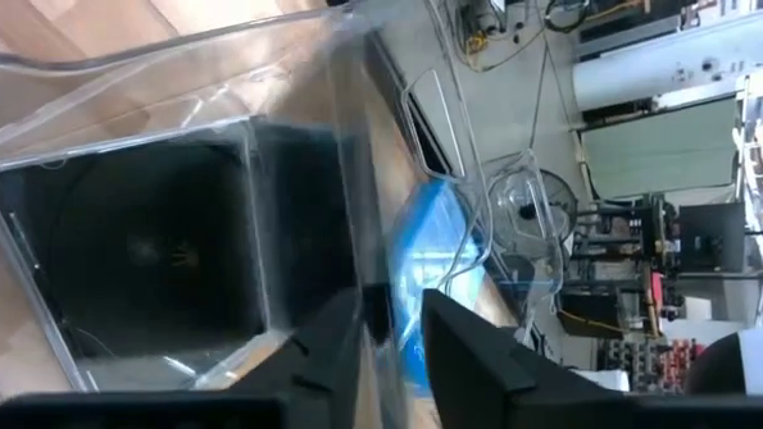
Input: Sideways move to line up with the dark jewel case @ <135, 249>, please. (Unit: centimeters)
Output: 11.8 centimeters to the left.
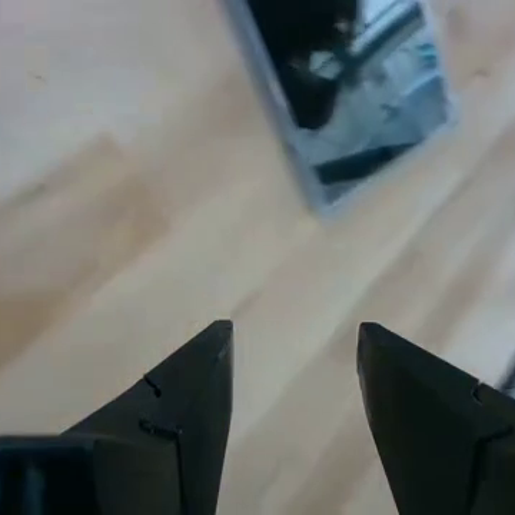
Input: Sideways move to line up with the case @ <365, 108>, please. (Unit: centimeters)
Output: 4.7 centimeters to the right.
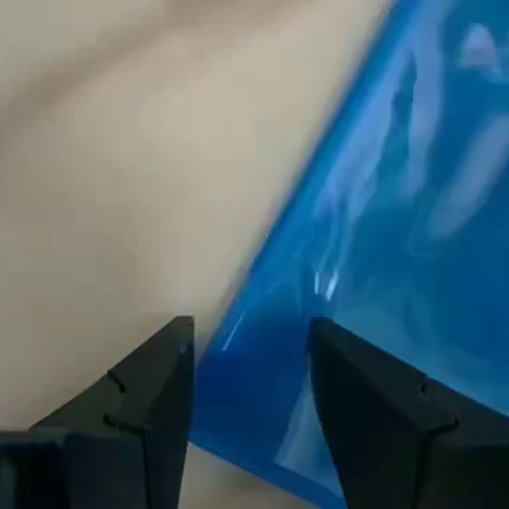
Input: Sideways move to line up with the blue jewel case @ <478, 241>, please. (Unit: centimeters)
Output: 6.8 centimeters to the right.
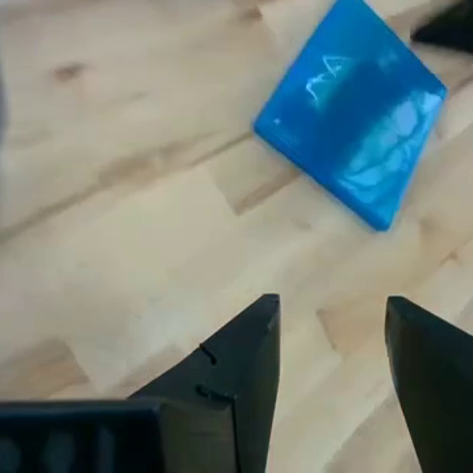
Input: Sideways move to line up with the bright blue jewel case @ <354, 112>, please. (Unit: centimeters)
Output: 3.7 centimeters to the right.
